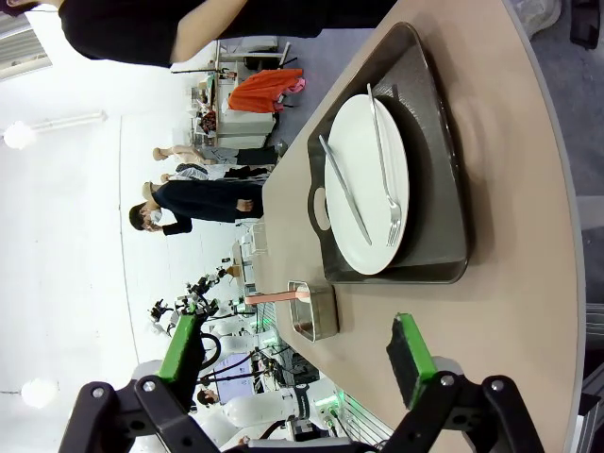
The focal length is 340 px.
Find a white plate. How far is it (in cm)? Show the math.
Location: (353, 142)
Edges: (366, 95), (366, 274)
Apparent size = 274 − 95 = 179 px
Real size ≈ 25.5 cm
Depth = focal length × real size ÷ apparent size = 340 × 25.5 ÷ 179 = 48.4 cm
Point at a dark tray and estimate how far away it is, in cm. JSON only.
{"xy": [432, 254], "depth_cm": 37.4}
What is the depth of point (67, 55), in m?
2.87
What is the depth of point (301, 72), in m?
3.20
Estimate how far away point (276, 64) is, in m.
3.82
